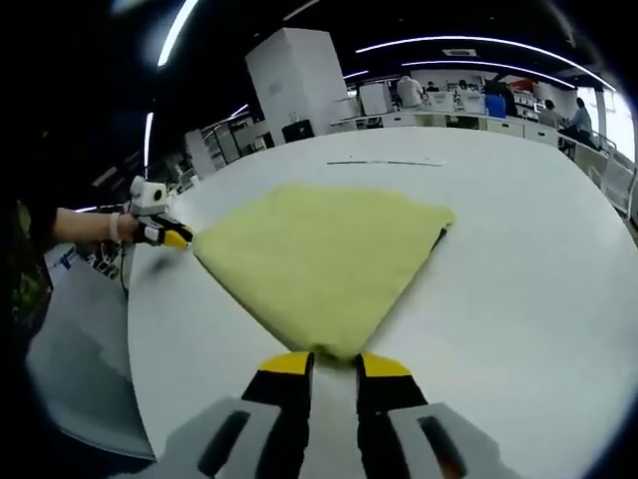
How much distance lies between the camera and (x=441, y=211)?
0.208m

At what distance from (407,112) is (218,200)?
213.3cm

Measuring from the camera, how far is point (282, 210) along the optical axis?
30.6 centimetres

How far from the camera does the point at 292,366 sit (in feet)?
0.290

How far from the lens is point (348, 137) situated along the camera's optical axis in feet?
2.750

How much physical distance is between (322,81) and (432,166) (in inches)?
120.85

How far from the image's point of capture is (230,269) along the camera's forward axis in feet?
0.732

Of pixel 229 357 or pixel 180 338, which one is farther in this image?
pixel 180 338

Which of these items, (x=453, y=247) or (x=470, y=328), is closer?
(x=470, y=328)

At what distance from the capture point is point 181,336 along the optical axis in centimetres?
16.2

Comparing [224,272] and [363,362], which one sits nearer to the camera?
[363,362]

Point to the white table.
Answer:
(517,290)

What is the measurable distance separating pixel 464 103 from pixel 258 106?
10.132ft

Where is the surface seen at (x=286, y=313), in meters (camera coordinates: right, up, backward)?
(-0.035, -0.045, -0.155)

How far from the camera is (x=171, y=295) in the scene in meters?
0.225

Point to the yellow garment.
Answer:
(324,258)

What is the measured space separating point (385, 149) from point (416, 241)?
17.30 inches

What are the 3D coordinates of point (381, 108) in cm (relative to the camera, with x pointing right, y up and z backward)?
(56.1, 166.4, -191.6)

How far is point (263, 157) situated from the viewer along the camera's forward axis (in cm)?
104.9
